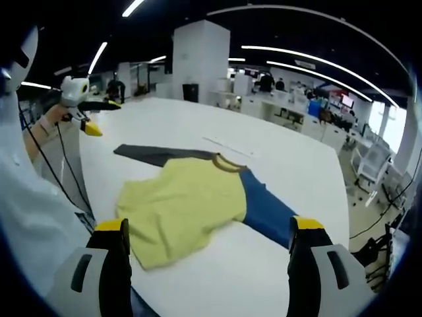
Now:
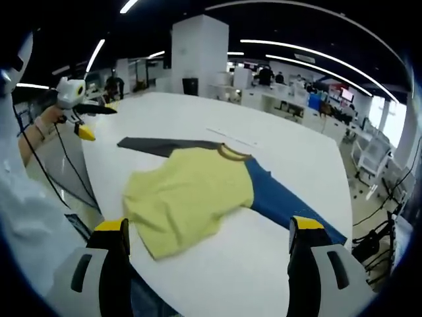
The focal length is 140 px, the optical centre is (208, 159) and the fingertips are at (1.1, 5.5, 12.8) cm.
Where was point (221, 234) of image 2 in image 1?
[211, 248]
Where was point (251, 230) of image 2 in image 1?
[242, 245]
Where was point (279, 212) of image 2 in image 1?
[271, 226]
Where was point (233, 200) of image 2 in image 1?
[227, 212]
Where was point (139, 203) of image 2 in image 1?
[132, 213]
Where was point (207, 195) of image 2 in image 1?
[199, 207]
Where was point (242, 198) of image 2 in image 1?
[236, 211]
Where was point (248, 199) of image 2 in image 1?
[241, 212]
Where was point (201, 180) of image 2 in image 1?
[194, 192]
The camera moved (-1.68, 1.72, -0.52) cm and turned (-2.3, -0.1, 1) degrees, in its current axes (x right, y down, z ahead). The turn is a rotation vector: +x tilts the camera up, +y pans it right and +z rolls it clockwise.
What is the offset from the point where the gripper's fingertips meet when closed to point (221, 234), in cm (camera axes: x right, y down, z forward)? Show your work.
In image 1: (211, 248)
Lens distortion: too large to triangulate
Depth by eye ≈ 26.4 cm
Right of the camera ≈ 2.6 cm
Down from the camera ≈ 15.9 cm
From the fingertips = (right, down, depth) - fingertips = (2.6, 15.9, 26.4) - (1.1, 5.5, 12.8) = (1.5, 10.4, 13.6) cm
If I closed now, would that point be between the fingertips? no
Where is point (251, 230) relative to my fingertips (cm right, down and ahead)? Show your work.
In image 1: (242, 245)
Lens distortion: too large to triangulate
Depth by eye ≈ 27.0 cm
Right of the camera ≈ 9.4 cm
Down from the camera ≈ 15.8 cm
From the fingertips = (right, down, depth) - fingertips = (9.4, 15.8, 27.0) - (1.1, 5.5, 12.8) = (8.3, 10.3, 14.2) cm
If I closed now, would that point be between the fingertips? no
